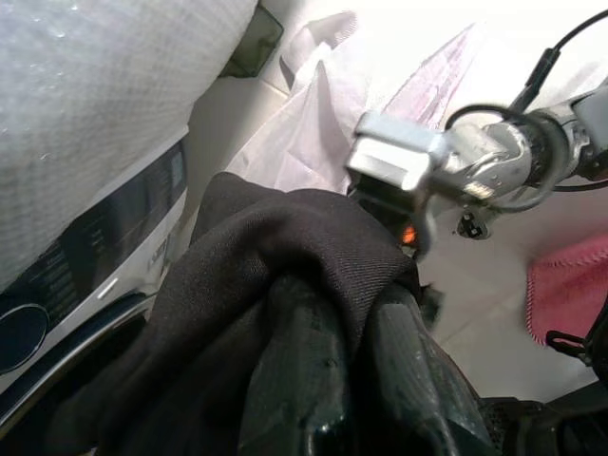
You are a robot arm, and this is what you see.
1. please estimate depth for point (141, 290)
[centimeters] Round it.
51
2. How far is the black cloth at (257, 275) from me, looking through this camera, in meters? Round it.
0.09
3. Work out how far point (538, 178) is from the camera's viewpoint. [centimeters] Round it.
27
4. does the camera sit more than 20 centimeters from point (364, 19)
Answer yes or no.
Yes
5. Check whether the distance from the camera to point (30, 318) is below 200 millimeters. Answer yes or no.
No
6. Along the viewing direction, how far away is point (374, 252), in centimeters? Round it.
8
